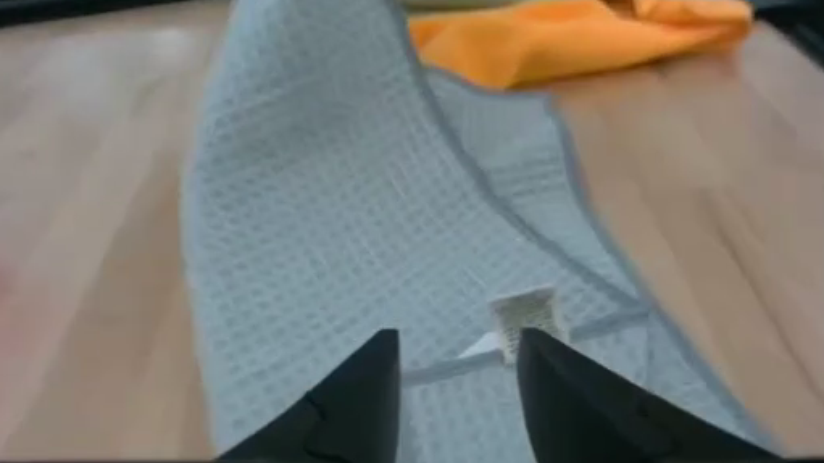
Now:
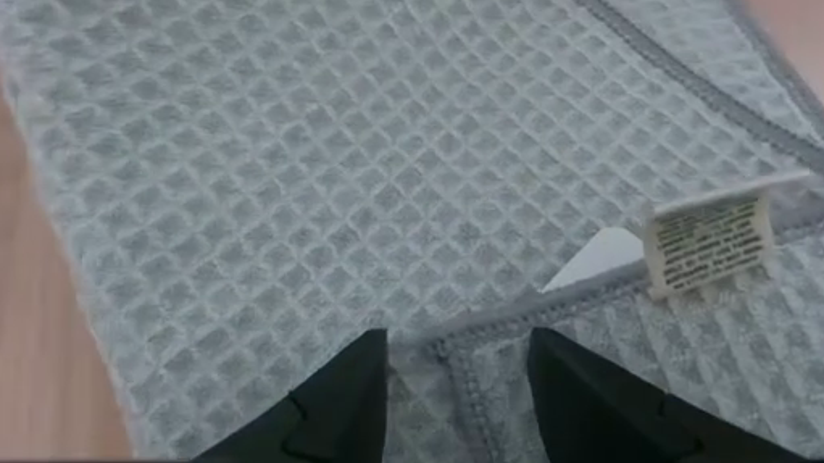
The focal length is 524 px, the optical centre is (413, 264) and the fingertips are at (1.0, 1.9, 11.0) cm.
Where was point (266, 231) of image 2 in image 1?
[298, 322]
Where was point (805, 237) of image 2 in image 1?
[598, 336]
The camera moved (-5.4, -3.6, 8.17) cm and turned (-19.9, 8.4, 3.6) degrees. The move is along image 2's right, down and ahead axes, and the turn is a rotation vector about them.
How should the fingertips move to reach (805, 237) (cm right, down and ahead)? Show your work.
In image 1: (598, 336)
Lens distortion: small
Corrected for the turn = (598, 336) rotated by (19.9, -8.4, -3.6) degrees = (515, 143)
Disparity in x = 515 - 805 = -290 px
Pixels from centre = 515 - 413 = 102 px
Depth = (focal length × move right - pixels from centre × move ahead) / disparity = (524 × (-5.4) - 102 × 8.17) / (-290) = (-2829.6 - 833.34) / (-290) = -3662.94 / (-290) = 12.6 cm
Right of the camera ≈ 9.6 cm
Down from the camera ≈ -0.7 cm
Offset = (right, down, depth) - fingertips = (9.6, -0.7, 12.6) - (1.0, 1.9, 11.0) = (8.6, -2.6, 1.6) cm
Between the fingers? no
